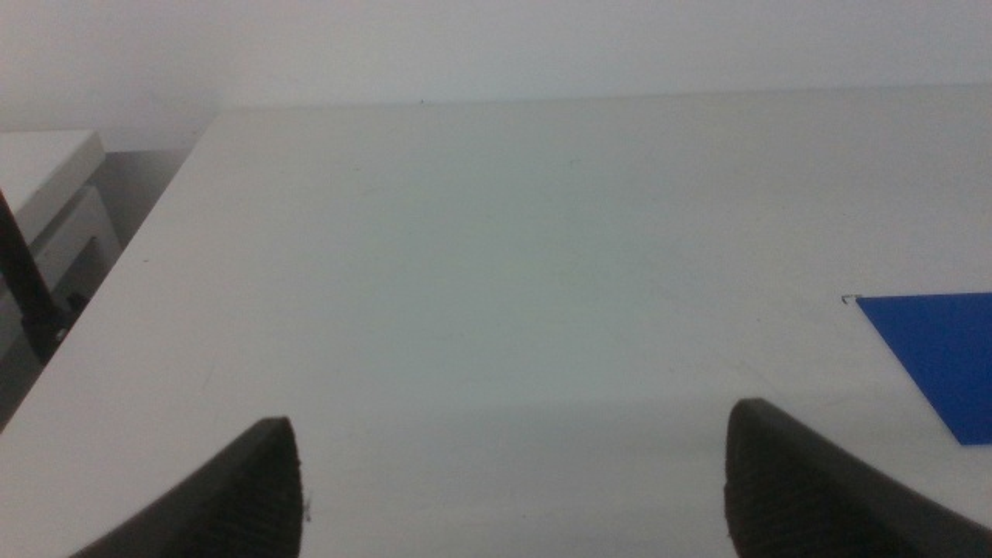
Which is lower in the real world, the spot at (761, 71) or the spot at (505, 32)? spot at (761, 71)
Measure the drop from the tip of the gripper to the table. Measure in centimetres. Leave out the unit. 12.7
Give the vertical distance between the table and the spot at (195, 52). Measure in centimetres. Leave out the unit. 5.1
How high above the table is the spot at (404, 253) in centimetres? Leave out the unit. 0.0
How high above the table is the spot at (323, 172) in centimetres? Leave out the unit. 0.0
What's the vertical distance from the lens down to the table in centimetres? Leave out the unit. 22.0
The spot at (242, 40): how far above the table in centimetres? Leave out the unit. 6.0
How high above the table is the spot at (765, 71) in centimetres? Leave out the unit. 2.0
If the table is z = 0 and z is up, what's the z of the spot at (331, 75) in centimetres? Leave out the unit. 2.9
